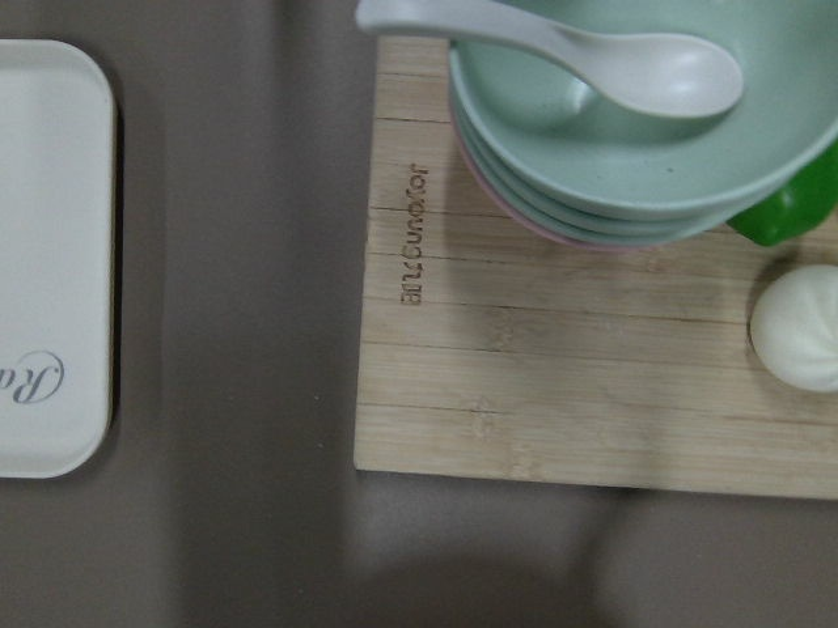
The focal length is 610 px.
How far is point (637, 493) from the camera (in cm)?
30.6
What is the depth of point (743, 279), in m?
0.293
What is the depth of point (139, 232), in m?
0.305
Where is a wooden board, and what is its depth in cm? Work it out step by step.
Position in the image: (550, 355)
Edges: (367, 253), (769, 278)
Size in pixels = sqrt((769 - 367)**2 + (278 - 253)**2) = 403 px
Physical size ~ 19.7 cm
Depth = focal length * physical size / size in pixels = 610 * 19.7 / 403 = 29.8 cm
